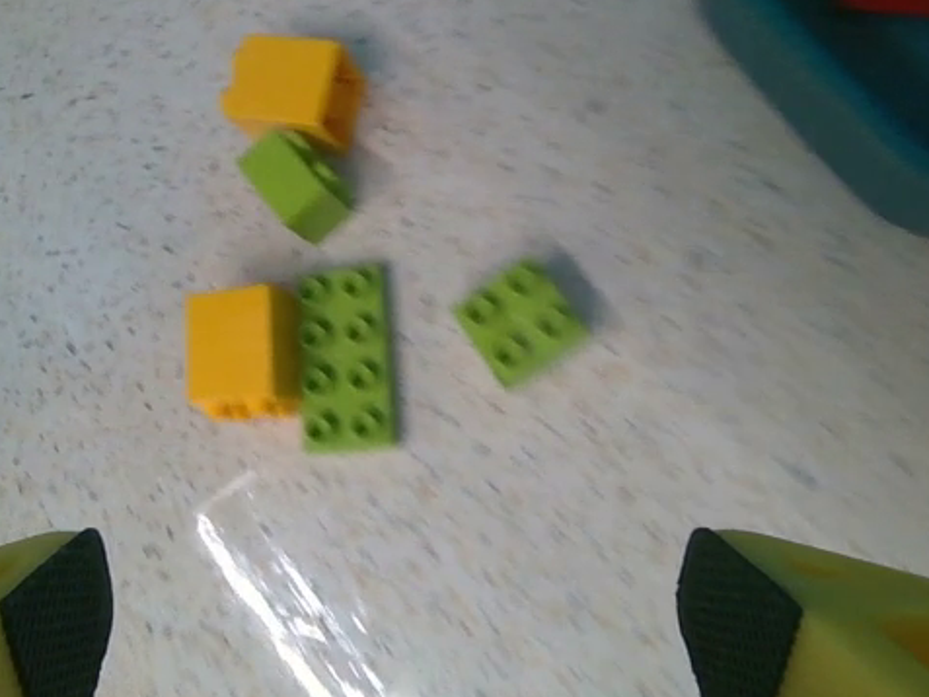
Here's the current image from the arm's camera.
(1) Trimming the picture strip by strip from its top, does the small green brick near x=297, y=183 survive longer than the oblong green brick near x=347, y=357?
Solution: no
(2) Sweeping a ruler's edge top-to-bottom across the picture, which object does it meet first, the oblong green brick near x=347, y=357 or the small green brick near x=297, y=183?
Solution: the small green brick
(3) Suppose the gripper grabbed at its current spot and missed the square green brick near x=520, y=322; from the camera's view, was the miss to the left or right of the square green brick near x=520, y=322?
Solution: left
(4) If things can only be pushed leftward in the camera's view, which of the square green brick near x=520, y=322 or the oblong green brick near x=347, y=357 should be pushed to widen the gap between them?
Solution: the oblong green brick
